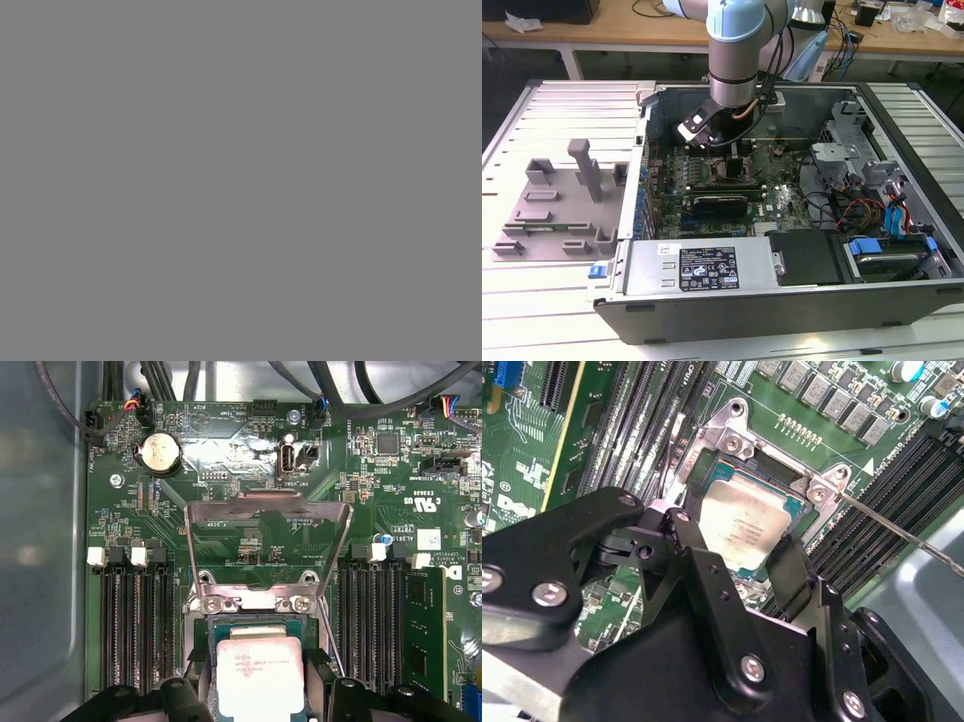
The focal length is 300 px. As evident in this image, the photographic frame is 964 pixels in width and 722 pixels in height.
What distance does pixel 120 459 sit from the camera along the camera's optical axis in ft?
0.524

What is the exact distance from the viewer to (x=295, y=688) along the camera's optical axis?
0.145m

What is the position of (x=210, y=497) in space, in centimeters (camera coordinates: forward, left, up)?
(16.1, 1.6, 2.6)

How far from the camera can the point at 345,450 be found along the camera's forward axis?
0.163m

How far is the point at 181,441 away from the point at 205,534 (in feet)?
0.171

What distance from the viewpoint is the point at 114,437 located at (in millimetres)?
160

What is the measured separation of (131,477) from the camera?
0.160 meters

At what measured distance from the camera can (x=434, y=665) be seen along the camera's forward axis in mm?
133

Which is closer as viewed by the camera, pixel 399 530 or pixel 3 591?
pixel 3 591

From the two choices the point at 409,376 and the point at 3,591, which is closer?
the point at 3,591

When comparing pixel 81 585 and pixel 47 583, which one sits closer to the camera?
pixel 47 583

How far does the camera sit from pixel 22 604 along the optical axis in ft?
0.378

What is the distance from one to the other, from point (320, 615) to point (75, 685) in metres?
0.132

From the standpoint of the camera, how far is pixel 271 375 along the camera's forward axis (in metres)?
0.177

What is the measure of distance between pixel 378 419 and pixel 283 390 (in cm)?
5.7

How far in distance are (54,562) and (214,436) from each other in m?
0.101

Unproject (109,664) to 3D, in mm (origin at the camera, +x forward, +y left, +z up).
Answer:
(155, 69, -62)

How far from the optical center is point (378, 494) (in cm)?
16.3

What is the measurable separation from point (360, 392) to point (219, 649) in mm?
169

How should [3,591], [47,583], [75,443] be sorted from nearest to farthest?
[3,591]
[47,583]
[75,443]

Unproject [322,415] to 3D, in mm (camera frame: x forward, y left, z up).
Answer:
(150, -41, 66)

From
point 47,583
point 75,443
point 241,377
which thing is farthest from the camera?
point 241,377
